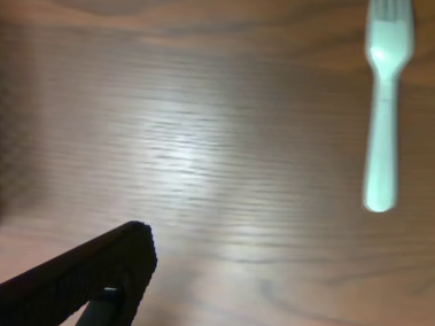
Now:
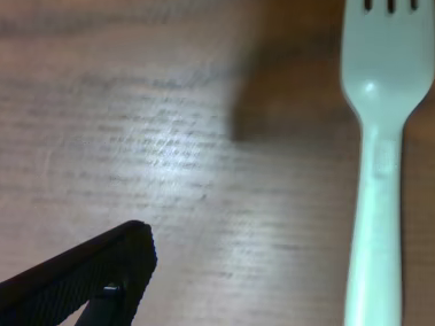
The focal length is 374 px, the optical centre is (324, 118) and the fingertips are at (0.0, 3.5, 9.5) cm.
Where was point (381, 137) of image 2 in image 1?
[386, 79]
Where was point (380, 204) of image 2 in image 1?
[385, 116]
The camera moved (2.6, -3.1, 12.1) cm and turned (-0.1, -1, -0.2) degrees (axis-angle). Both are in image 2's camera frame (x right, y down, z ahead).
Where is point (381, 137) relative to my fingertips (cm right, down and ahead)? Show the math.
Match in image 1: (386, 79)
Lens distortion: small
Without the rotation = (386, 79) rotated by (0.1, 1, 0.2) degrees = (393, 78)
Disparity in y = 78 - 137 = -59 px
Pixels from centre = 78 - 118 = -40 px
Depth = (focal length × move down - pixels from centre × move ahead) / disparity = (374 × (-3.1) - (-40) × 12.1) / (-59) = (-1159.4 - (-484)) / (-59) = -675.4 / (-59) = 11.4 cm
Right of the camera = (x - centre x) × depth / focal length = (381 - 324) × 11.4 / 374 = 1.7 cm
Down from the camera = (y - centre y) × depth / focal length = (137 - 118) × 11.4 / 374 = 0.6 cm
From the fingertips = (right, down, depth) - fingertips = (1.7, 0.6, 11.4) - (0.0, 3.5, 9.5) = (1.7, -2.9, 1.9) cm
Between the fingers? no
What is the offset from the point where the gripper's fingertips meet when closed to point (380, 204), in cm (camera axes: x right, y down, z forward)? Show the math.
Match in image 1: (385, 116)
Lens distortion: small
Without the rotation = (385, 116) rotated by (0.1, 1, 0.2) degrees = (392, 116)
Disparity in y = 116 - 204 = -88 px
Pixels from centre = 116 - 118 = -2 px
Depth = (focal length × move down - pixels from centre × move ahead) / disparity = (374 × (-3.1) - (-2) × 12.1) / (-88) = (-1159.4 - (-24.2)) / (-88) = -1135.2 / (-88) = 12.9 cm
Right of the camera = (x - centre x) × depth / focal length = (380 - 324) × 12.9 / 374 = 1.9 cm
Down from the camera = (y - centre y) × depth / focal length = (204 - 118) × 12.9 / 374 = 3.0 cm
From the fingertips = (right, down, depth) - fingertips = (1.9, 3.0, 12.9) - (0.0, 3.5, 9.5) = (1.9, -0.5, 3.4) cm
Between the fingers? no
